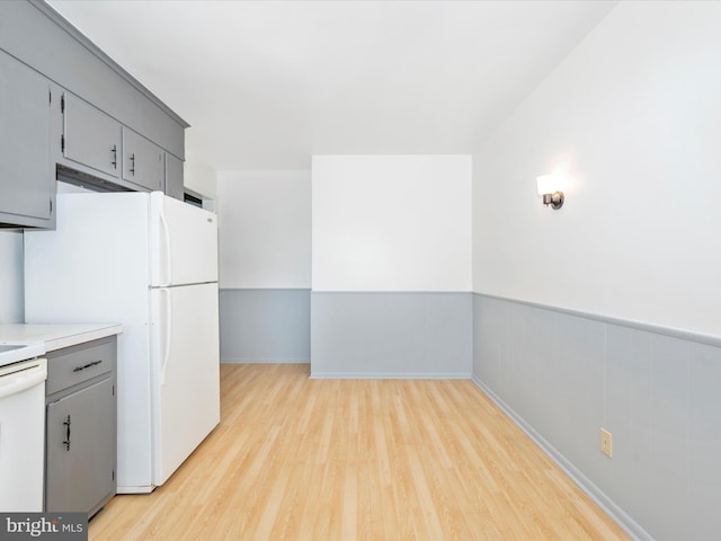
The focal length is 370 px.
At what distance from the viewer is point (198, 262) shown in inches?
100

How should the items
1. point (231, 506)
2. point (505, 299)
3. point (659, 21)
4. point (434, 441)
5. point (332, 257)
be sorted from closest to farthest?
point (659, 21), point (231, 506), point (434, 441), point (505, 299), point (332, 257)

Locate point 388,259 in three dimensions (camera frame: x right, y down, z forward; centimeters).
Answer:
(31, -12, 421)

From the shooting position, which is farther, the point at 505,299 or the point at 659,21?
the point at 505,299

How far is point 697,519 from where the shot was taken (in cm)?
139

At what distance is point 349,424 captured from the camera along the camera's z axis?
297 centimetres

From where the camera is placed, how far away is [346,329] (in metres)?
4.21

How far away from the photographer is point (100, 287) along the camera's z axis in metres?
2.03

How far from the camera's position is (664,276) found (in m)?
1.55

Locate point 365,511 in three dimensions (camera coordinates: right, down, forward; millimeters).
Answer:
(26, 1227, 1901)

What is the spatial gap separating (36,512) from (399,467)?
175 centimetres

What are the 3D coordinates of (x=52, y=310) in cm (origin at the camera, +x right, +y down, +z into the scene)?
(-166, 22, 201)

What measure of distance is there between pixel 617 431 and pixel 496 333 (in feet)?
5.46

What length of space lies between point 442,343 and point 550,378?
178 cm

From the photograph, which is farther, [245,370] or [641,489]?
[245,370]

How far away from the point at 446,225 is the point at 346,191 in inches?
47.2

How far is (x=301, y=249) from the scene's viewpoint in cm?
485

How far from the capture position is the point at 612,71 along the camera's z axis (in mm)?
1857

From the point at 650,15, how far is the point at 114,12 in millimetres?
2461

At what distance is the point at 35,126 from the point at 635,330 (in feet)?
9.56

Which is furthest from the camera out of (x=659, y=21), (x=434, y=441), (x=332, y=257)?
(x=332, y=257)

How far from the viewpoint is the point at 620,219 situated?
180cm

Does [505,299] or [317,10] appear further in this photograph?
[505,299]
